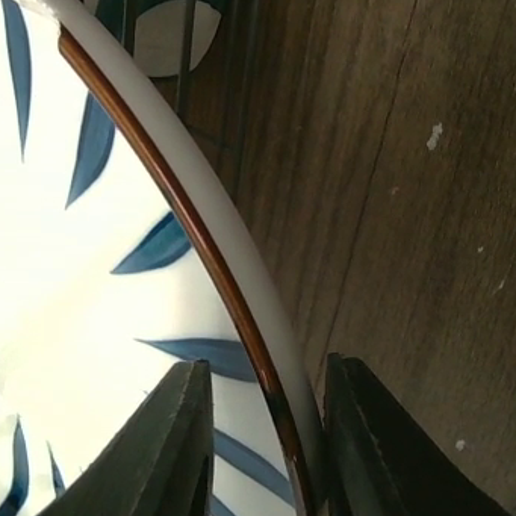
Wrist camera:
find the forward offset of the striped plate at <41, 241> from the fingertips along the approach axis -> Around 5.1 centimeters forward.
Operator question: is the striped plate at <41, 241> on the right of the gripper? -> nope
